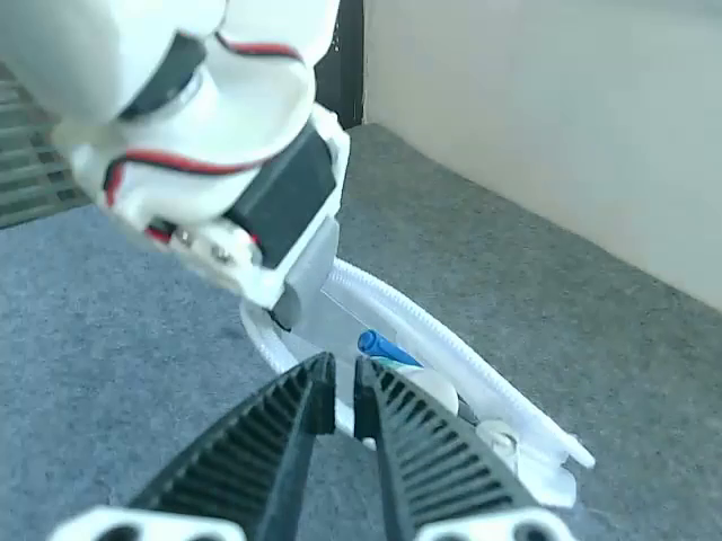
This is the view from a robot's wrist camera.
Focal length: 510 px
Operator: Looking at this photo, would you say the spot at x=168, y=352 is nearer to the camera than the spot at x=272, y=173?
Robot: no
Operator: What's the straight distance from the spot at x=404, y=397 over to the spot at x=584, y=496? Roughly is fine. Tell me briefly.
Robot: The distance from the spot at x=404, y=397 to the spot at x=584, y=496 is 25 centimetres.
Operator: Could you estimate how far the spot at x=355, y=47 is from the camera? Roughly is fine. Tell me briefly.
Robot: The distance between the lens and the spot at x=355, y=47 is 66 centimetres.
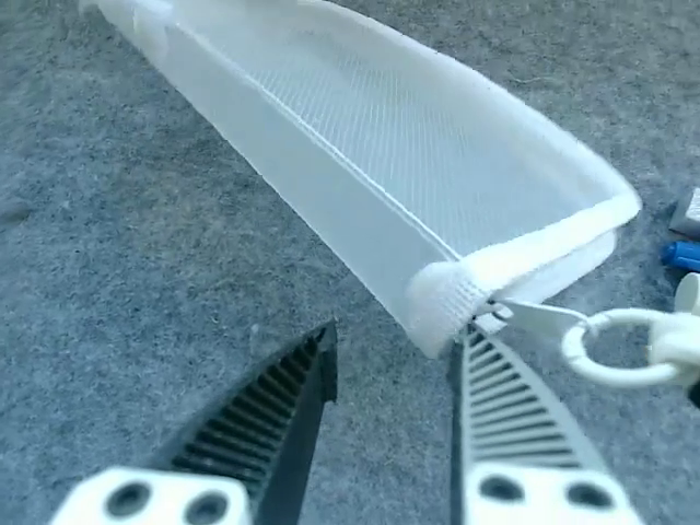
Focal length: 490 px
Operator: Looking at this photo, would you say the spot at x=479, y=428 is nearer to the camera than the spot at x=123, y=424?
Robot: yes
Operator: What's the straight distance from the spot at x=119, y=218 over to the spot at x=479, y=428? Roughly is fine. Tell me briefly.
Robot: The distance from the spot at x=119, y=218 to the spot at x=479, y=428 is 22 centimetres.
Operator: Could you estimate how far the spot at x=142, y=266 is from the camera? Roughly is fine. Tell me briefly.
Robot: The distance between the lens and the spot at x=142, y=266 is 24 centimetres.
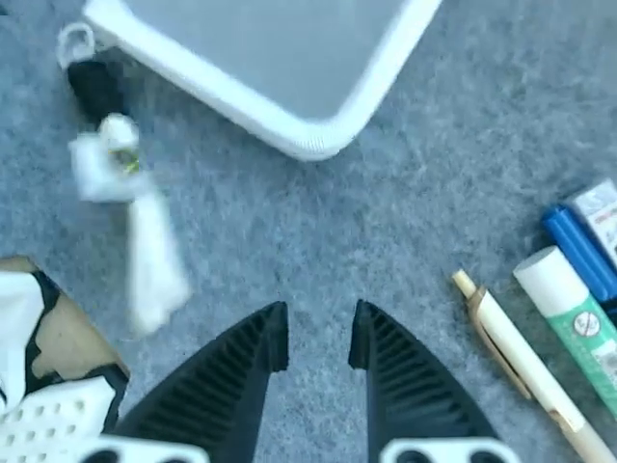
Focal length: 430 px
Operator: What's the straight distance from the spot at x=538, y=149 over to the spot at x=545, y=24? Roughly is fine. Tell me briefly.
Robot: The distance from the spot at x=538, y=149 to the spot at x=545, y=24 is 6 centimetres.
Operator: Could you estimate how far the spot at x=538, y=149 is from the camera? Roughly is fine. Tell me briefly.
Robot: The distance between the lens and the spot at x=538, y=149 is 19 centimetres.
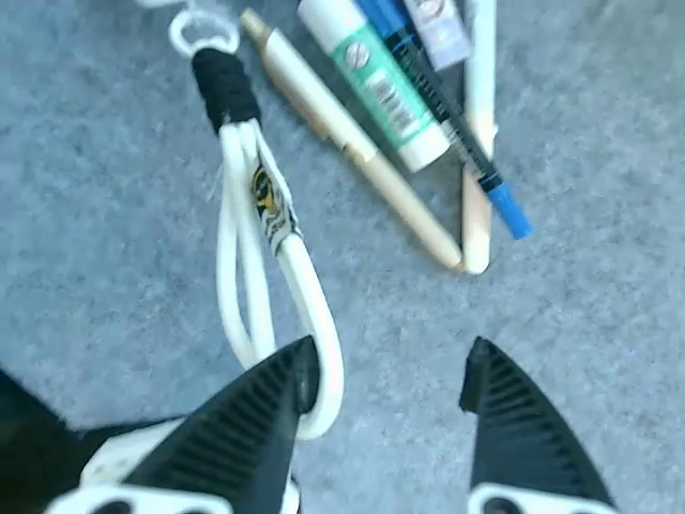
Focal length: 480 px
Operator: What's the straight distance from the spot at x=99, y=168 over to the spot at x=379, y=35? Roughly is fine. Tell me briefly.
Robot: The distance from the spot at x=99, y=168 to the spot at x=379, y=35 is 13 centimetres.
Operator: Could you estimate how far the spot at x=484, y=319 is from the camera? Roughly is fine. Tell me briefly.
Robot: The distance between the lens and the spot at x=484, y=319 is 24 centimetres.
